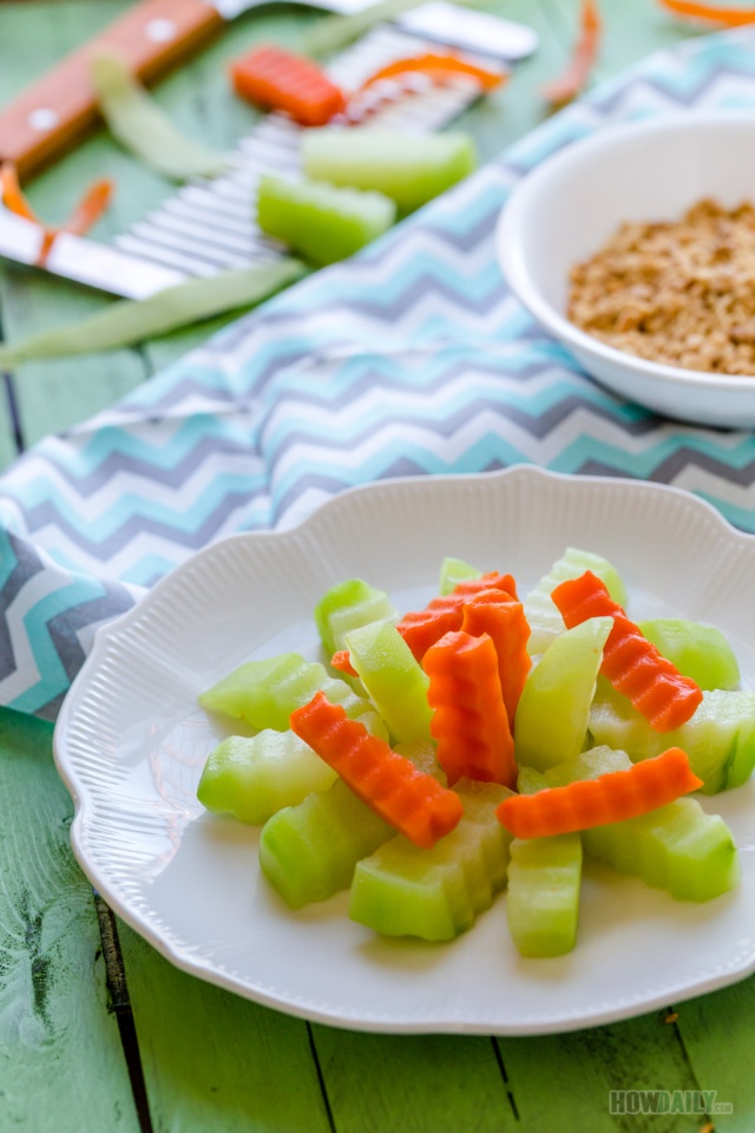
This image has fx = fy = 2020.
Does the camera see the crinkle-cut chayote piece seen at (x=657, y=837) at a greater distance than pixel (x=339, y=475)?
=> no
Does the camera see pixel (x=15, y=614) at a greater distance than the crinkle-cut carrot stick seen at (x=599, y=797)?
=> yes
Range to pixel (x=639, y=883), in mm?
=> Roughly 574 millimetres from the viewpoint.
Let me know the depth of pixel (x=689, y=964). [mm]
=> Approximately 549 millimetres.
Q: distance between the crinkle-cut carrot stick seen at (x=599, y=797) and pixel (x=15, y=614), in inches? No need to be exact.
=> Approximately 10 inches.
